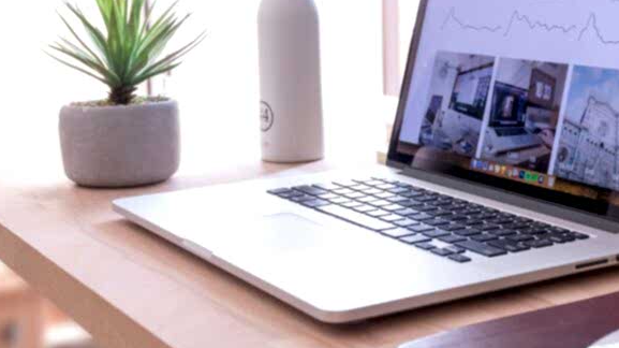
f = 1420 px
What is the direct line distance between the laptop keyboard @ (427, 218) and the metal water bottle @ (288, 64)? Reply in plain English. Approximately 324 millimetres.
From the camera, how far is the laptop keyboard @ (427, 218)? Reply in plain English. The laptop keyboard @ (427, 218) sits about 967 millimetres away.
